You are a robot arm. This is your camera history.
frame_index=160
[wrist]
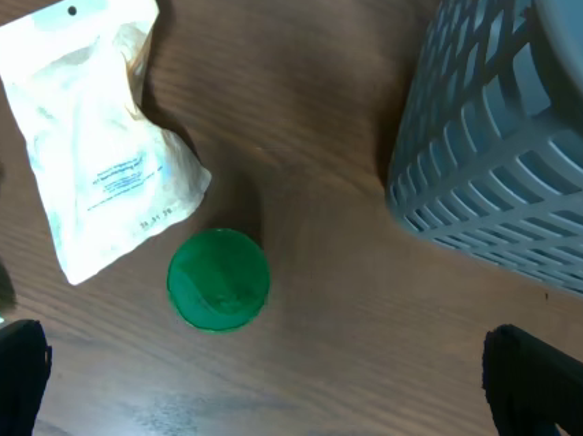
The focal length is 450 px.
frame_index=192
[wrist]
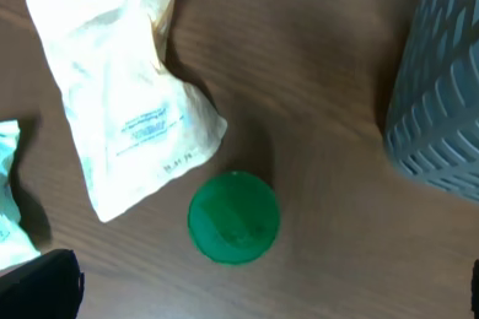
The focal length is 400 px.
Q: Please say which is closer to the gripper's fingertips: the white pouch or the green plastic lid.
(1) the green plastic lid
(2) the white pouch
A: (1) the green plastic lid
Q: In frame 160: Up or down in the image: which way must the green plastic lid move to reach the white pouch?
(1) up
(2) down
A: (1) up
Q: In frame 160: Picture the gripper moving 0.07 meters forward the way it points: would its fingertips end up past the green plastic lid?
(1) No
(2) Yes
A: (1) No
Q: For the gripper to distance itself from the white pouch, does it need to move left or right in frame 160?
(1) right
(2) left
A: (1) right
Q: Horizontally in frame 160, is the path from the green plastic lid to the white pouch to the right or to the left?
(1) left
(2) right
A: (1) left
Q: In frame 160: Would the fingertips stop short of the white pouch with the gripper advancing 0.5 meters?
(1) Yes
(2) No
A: (2) No
